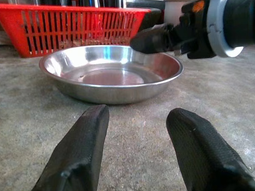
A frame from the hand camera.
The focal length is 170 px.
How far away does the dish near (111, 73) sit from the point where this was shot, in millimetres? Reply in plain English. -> The depth of the dish near (111, 73) is 249 mm.
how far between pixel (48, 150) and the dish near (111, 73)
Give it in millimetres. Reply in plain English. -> The Euclidean distance from pixel (48, 150) to the dish near (111, 73) measures 151 mm.
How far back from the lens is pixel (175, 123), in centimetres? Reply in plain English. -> Measured from the camera, pixel (175, 123) is 9.7 cm away.
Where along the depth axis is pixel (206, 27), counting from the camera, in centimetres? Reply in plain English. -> Seen from the camera, pixel (206, 27) lies at a depth of 15.6 cm.
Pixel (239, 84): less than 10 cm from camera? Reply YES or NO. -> NO
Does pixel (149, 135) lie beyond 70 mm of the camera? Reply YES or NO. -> YES
